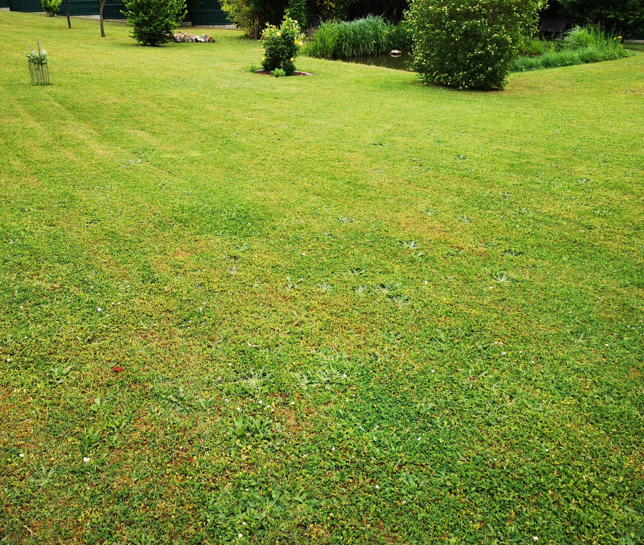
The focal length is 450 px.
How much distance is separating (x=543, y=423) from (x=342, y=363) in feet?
4.65

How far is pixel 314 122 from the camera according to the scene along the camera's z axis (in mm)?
9633

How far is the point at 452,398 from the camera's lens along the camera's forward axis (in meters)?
3.17

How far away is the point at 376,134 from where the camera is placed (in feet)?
29.4

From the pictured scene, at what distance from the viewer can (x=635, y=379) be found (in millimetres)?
3344

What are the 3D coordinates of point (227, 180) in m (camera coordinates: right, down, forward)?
(-1.37, -1.34, 6.58)

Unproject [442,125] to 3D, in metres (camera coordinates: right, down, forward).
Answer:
(2.57, -3.13, 9.70)

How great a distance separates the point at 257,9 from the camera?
25.0 m

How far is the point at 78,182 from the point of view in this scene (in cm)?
627

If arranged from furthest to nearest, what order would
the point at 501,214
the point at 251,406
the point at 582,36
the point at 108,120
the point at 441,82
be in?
the point at 582,36, the point at 441,82, the point at 108,120, the point at 501,214, the point at 251,406

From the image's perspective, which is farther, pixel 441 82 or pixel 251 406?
pixel 441 82

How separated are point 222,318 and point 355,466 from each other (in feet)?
5.77

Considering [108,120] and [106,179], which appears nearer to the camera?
[106,179]

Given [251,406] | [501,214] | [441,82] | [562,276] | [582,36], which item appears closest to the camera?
[251,406]

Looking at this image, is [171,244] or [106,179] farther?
[106,179]

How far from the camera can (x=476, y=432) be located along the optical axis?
2926 millimetres

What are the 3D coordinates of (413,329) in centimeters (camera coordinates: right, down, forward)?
(78, 48, 384)

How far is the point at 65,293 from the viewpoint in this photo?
160 inches

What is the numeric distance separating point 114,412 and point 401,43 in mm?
24127

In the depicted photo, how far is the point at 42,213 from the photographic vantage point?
539cm

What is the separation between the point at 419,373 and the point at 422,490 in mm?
948

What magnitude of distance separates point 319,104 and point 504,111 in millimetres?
4467

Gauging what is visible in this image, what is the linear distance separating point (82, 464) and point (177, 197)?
4.00 meters
